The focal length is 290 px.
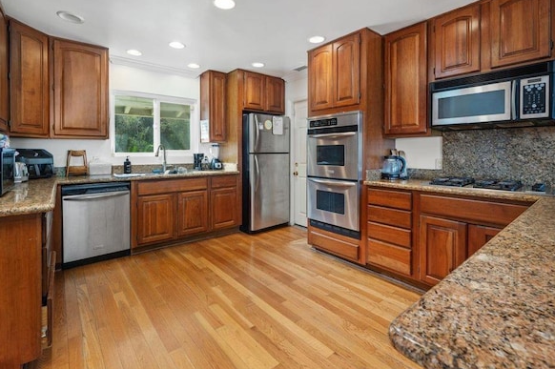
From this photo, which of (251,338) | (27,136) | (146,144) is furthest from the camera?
(146,144)

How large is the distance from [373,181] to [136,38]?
9.50 feet

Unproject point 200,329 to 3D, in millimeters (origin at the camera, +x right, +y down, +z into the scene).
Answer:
(-519, 976, 1949)

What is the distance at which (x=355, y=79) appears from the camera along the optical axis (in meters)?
2.97

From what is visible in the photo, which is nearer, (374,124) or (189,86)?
(374,124)

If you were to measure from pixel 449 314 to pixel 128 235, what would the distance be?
3.45 m

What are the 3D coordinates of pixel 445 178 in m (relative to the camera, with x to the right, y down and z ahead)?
(1.54, -0.05, 2.74)

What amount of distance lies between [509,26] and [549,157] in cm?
107

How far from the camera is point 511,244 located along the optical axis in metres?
0.89

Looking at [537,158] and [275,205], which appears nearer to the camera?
[537,158]

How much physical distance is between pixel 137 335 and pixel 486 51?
335 cm

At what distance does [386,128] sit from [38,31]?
367cm

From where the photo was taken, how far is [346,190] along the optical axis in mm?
3070

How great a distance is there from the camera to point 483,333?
0.45 meters

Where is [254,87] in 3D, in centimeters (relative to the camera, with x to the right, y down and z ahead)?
(-35, -144, 432)

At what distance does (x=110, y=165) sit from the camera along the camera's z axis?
354cm

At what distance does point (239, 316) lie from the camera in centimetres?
212

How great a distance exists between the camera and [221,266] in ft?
9.99

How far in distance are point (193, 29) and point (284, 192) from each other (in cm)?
259

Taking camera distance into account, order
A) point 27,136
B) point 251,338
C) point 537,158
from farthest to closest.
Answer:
point 27,136 > point 537,158 > point 251,338

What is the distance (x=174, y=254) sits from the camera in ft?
11.2

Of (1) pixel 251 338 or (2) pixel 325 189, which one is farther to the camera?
(2) pixel 325 189

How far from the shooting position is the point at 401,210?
8.75 feet
